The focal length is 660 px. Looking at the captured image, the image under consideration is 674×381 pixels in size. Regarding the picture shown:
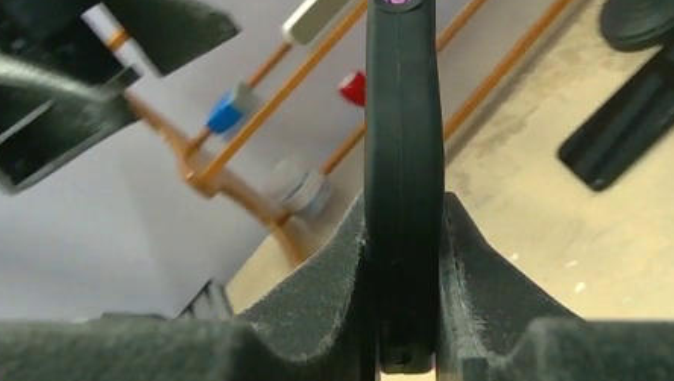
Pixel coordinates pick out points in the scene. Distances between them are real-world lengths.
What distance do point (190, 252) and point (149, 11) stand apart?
21.95 inches

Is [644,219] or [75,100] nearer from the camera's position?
[75,100]

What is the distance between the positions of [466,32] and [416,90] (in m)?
0.690

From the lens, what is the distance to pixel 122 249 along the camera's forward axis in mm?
840

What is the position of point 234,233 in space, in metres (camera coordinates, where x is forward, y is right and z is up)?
(0.877, -0.128, -0.053)

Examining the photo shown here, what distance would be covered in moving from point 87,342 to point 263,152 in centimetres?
80.7

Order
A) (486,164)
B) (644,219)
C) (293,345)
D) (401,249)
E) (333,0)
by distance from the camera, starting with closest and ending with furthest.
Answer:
(293,345) < (401,249) < (644,219) < (486,164) < (333,0)

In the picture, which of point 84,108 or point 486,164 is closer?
point 84,108

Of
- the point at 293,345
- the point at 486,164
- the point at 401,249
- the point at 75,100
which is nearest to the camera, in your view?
the point at 293,345

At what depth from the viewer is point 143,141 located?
810mm

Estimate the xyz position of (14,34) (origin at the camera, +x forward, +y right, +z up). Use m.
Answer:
(0.340, -0.158, 0.078)

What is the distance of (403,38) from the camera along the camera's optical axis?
4.41 inches

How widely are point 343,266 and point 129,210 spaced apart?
2.525ft

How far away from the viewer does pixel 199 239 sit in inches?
34.07

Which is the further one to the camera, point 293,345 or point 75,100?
point 75,100

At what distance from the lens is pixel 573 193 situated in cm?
47.5

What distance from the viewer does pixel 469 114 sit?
0.633 m

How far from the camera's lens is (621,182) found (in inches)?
17.53

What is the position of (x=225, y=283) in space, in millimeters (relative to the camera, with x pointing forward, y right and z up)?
(893, -141, -118)

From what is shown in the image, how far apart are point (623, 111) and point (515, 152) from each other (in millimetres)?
110

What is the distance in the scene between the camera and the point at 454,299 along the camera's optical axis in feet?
0.281

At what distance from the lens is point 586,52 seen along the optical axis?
576 mm

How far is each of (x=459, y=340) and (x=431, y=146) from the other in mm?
42
